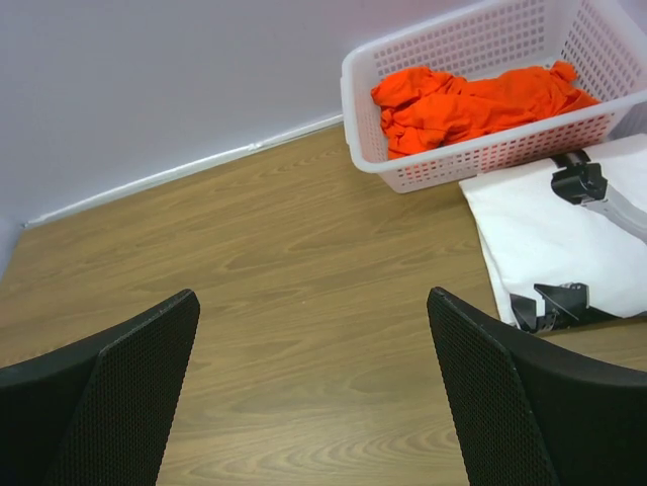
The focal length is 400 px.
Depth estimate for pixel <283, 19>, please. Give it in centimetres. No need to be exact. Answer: 57 centimetres
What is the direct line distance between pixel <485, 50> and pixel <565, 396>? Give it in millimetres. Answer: 665 millimetres
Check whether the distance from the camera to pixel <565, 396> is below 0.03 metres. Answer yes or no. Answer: No
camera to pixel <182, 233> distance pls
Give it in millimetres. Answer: 696 millimetres
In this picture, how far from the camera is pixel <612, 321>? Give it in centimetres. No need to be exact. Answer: 40 centimetres
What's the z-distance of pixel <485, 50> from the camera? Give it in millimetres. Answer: 606 millimetres
